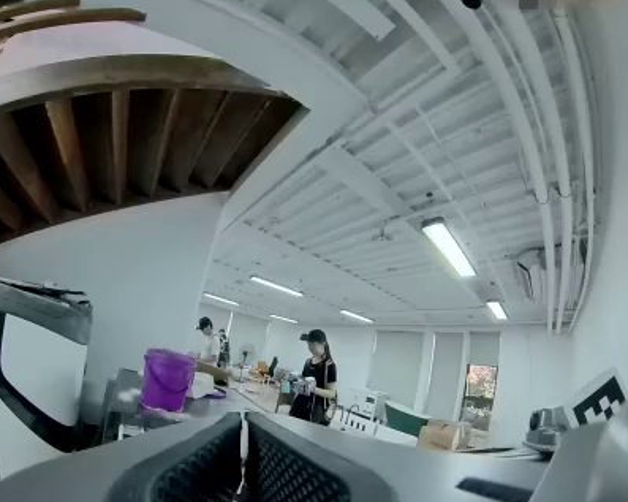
which is deeper the spot at pixel [168, 347] or the spot at pixel [315, 170]
Answer:
the spot at pixel [315, 170]
Can you estimate how far the spot at pixel [228, 206] is from the spot at pixel [266, 233], in feet? No need to be exact.
Answer:
approx. 3 ft
Depth reading at the spot at pixel [266, 233], in feet? No need to be exact.
Answer:
approx. 11 ft
what is distance of the spot at pixel [271, 211] to the camera
Report lengths in feet. No need to be exact.
Answer:
approx. 9 ft
Taking depth into account, what's the distance between the spot at pixel [315, 170] and the spot at pixel [168, 347], in feet? No need to be exact.
Answer:
approx. 7 ft
